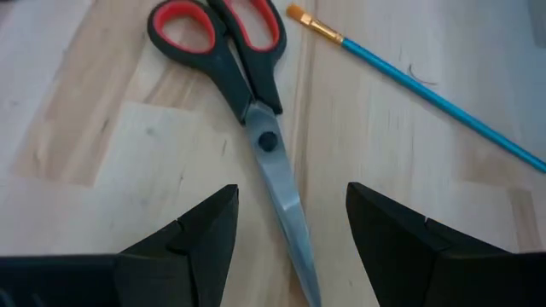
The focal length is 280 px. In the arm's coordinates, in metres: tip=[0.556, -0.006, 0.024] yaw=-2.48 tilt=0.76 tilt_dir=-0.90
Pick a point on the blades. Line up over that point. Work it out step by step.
Blades: pixel (286, 205)
Spot straight below the gripper: (294, 211)
Offset right in the image ≈ -0.004 m
Offset up in the image ≈ 0.003 m
Image right, in the arm's axes = (cos(yaw), sin(yaw)) = (cos(-2.48), sin(-2.48)) = (-0.789, -0.614)
Image up, in the arm's axes = (-sin(yaw), cos(yaw)) = (0.614, -0.789)
Move = offset right * image right + offset up * image up = -0.004 * (-0.789, -0.614) + 0.003 * (0.614, -0.789) = (0.005, 0.000) m
Target = tip + move = (0.556, -0.006) + (0.005, 0.000) = (0.561, -0.006) m
Length of the move = sqrt(0.005^2 + 0.000^2) = 0.005 m
Lined up already (within 0.02 m)? 0.005 < 0.02, so yes
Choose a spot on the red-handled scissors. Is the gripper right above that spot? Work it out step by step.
Red-handled scissors: pixel (255, 111)
Spot straight below the gripper: (294, 211)
Offset right in the image ≈ -0.019 m
Offset up in the image ≈ 0.050 m
Image right, in the arm's axes = (cos(yaw), sin(yaw)) = (cos(-2.48), sin(-2.48)) = (-0.789, -0.614)
Image up, in the arm's axes = (-sin(yaw), cos(yaw)) = (0.614, -0.789)
Move = offset right * image right + offset up * image up = -0.019 * (-0.789, -0.614) + 0.050 * (0.614, -0.789) = (0.046, -0.028) m
Target = tip + move = (0.556, -0.006) + (0.046, -0.028) = (0.602, -0.034) m
Length of the move = sqrt(0.046^2 + (-0.028)^2) = 0.054 m
Lined up (within 0.02 m)? 0.054 >= 0.02, so no
